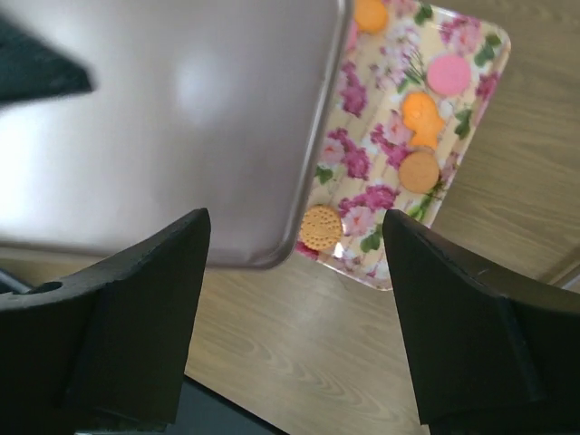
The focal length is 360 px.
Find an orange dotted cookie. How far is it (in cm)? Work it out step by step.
Position in the image: (321, 228)
Edges: (317, 249), (327, 206)
Span in pixels = √((327 − 317)² + (249 − 206)²) = 44 px
Physical span ≈ 5.0 cm
Depth = focal length × physical span / span in pixels = 360 × 5.0 / 44 = 40.9 cm
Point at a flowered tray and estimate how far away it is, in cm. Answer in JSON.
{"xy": [365, 149], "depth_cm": 40.8}
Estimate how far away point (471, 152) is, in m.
0.389
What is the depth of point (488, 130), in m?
0.391
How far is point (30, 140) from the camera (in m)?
0.175
